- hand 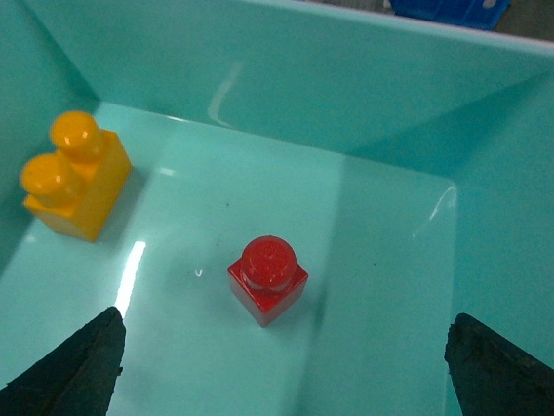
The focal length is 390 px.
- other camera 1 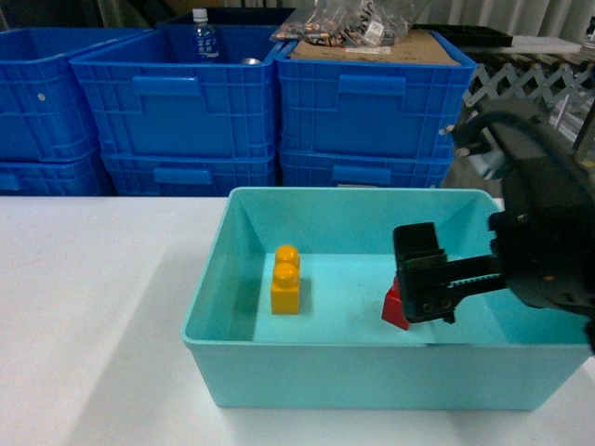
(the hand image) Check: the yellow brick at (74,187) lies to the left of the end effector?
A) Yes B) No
A
